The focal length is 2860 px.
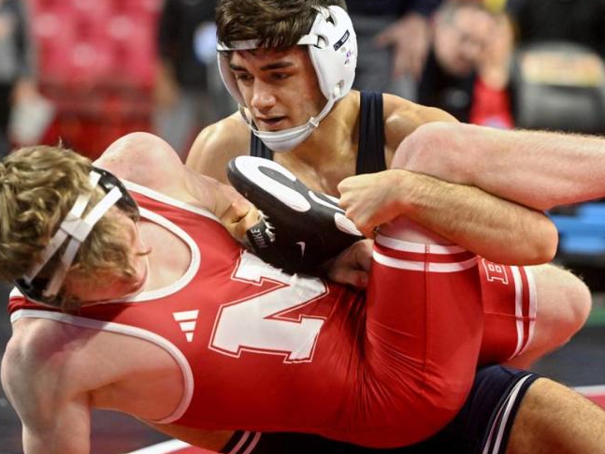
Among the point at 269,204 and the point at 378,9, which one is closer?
the point at 269,204

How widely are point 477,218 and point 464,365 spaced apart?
41 centimetres

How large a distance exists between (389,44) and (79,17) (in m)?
12.9

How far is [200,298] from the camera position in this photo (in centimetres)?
566

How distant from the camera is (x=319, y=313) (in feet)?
19.5

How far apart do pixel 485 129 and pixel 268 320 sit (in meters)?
0.60

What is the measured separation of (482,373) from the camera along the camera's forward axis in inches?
248

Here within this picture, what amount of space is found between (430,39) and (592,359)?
5936 millimetres

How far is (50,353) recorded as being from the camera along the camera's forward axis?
5.43 m

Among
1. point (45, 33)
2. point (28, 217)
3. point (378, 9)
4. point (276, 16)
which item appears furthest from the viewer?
point (45, 33)

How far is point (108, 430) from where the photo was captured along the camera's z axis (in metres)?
8.03

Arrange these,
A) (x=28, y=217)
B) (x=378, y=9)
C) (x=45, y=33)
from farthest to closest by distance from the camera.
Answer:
(x=45, y=33) > (x=378, y=9) > (x=28, y=217)

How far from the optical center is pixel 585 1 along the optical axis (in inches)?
718

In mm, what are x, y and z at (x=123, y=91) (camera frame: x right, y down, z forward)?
(-1444, -1096, 23135)

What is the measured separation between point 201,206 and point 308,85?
76 cm

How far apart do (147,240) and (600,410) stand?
1.04 m

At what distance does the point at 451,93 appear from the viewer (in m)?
17.0

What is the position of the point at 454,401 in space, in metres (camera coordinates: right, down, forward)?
(0.32, 0.36, 5.96)

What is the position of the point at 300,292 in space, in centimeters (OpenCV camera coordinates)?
(0, 14, 595)

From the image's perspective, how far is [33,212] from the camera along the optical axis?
5.27 metres

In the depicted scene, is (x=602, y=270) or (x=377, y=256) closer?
(x=377, y=256)

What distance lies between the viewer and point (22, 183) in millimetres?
5378
